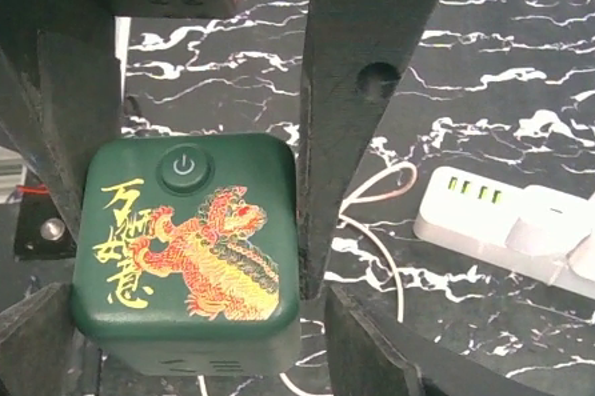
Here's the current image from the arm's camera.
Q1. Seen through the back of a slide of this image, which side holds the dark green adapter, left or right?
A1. right

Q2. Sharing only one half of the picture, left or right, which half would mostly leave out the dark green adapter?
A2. right

